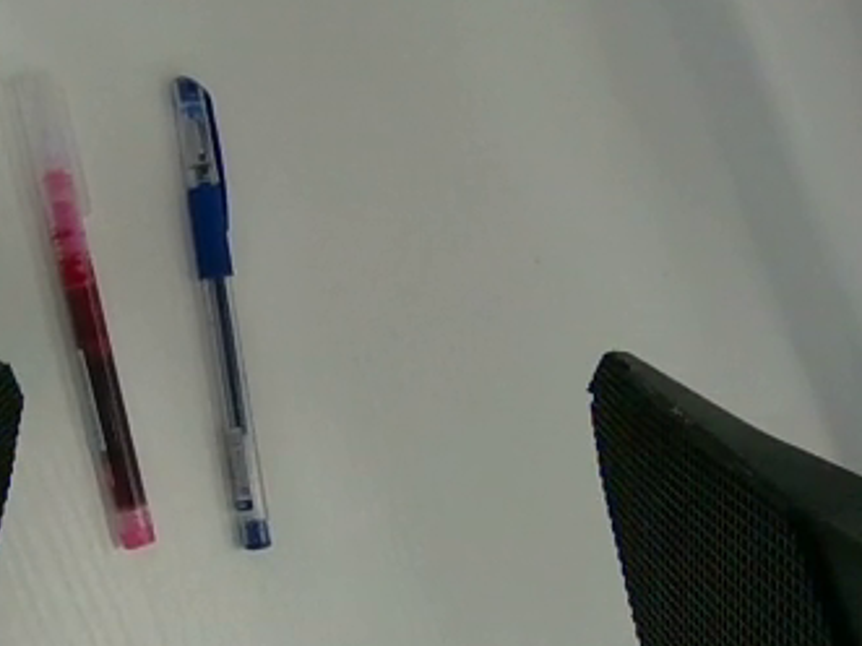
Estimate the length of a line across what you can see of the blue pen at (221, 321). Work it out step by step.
Actual size ≈ 14.8 cm
Edge pixels: (191, 80), (250, 548)
Size in the image = √((250 − 191)² + (548 − 80)²) = 472 px
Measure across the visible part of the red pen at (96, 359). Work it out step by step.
Actual size ≈ 14.4 cm
Edge pixels: (36, 74), (137, 548)
Size in the image = √((137 − 36)² + (548 − 74)²) = 485 px
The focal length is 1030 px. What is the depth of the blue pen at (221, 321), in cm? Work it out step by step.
Depth = focal length × actual size / size in the image = 1030 × 14.8 / 472 = 32.3 cm
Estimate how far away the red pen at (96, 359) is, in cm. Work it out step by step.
Depth = focal length × actual size / size in the image = 1030 × 14.4 / 485 = 30.6 cm
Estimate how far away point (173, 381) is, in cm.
31.2
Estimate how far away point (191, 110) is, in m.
0.33
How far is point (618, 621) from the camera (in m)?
0.38
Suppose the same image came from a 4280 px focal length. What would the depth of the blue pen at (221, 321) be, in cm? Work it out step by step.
Depth = focal length × actual size / size in the image = 4280 × 14.8 / 472 = 134.2 cm
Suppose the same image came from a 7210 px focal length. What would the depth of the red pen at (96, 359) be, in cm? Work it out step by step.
Depth = focal length × actual size / size in the image = 7210 × 14.4 / 485 = 214.1 cm
